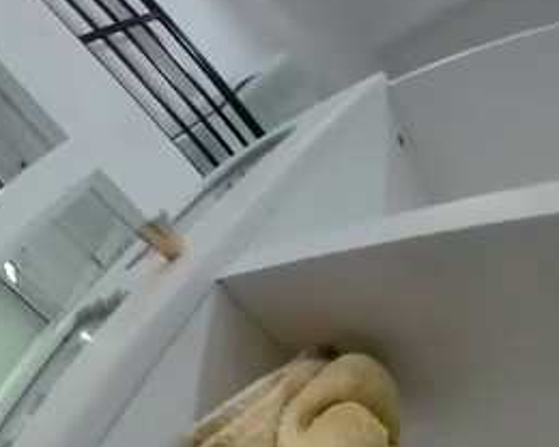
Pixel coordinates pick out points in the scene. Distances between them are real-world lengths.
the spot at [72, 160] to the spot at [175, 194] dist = 55.8 centimeters
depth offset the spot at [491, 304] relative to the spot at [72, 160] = -142.2 centimeters
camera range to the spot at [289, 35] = 329.7 centimeters
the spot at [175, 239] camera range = 16.6 centimeters
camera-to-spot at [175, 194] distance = 181.4 centimeters
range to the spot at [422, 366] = 11.4 centimeters
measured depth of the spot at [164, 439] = 10.6 centimeters
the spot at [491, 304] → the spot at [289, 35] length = 376.0 centimeters
